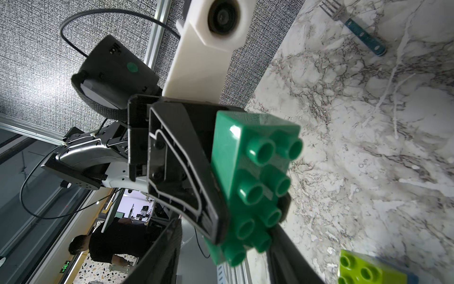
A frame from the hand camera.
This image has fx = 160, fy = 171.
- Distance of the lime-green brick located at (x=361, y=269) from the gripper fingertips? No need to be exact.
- It measures 0.14 metres.
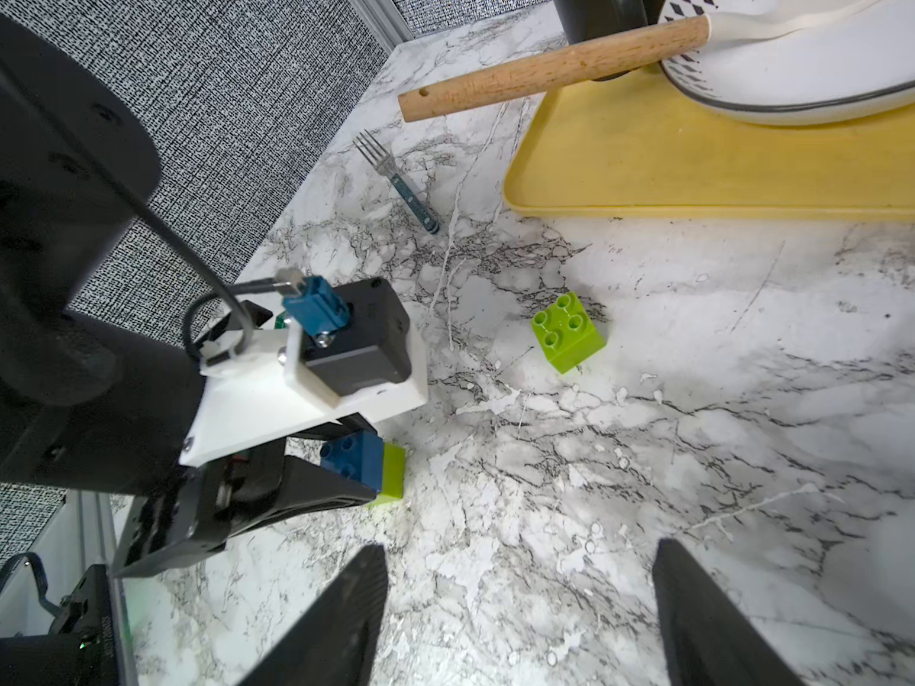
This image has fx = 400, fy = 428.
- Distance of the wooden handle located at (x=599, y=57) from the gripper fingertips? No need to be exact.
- It measures 0.25 metres.
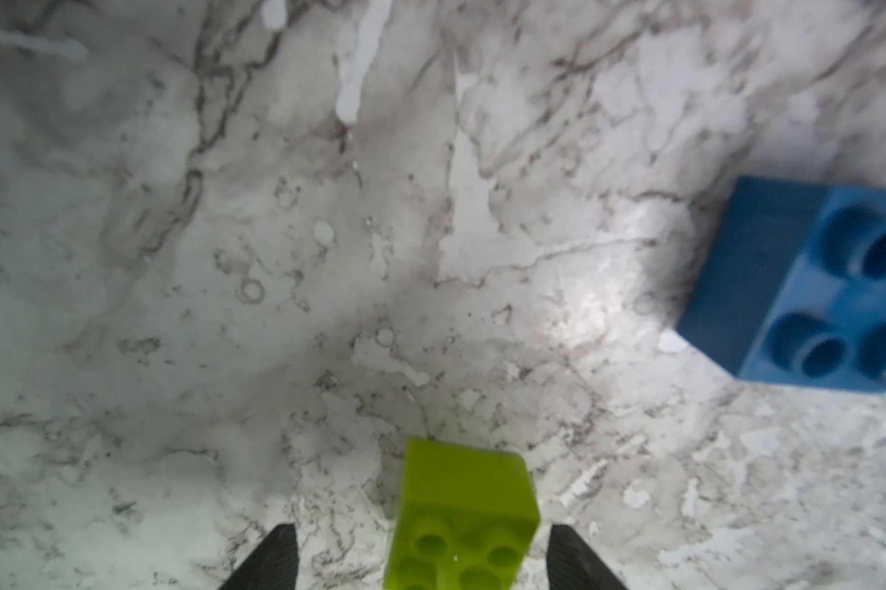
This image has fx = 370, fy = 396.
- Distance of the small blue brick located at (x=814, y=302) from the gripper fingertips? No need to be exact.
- It measures 0.09 metres.
